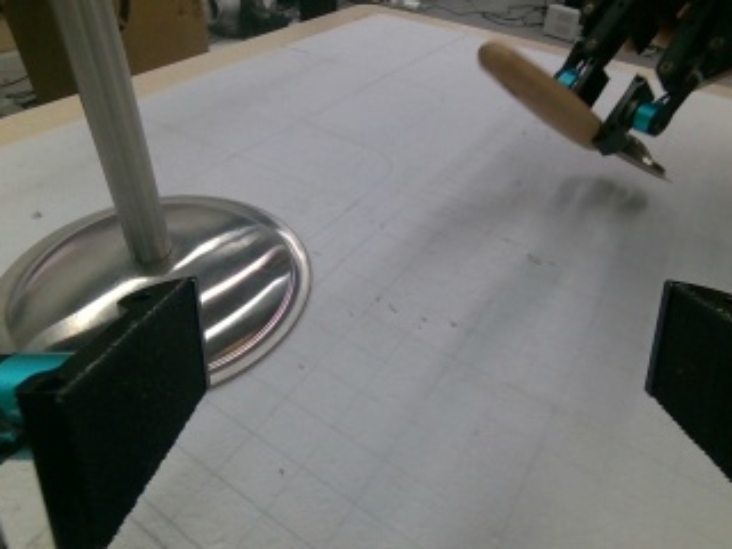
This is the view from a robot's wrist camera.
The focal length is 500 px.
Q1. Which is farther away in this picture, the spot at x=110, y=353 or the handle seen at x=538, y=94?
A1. handle seen at x=538, y=94

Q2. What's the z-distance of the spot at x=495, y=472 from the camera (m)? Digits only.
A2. 0.19

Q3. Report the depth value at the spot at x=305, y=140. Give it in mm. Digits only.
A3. 373

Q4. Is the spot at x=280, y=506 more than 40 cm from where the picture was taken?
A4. No

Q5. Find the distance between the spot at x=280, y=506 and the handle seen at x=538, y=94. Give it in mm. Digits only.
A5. 217

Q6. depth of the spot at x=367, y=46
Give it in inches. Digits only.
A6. 22

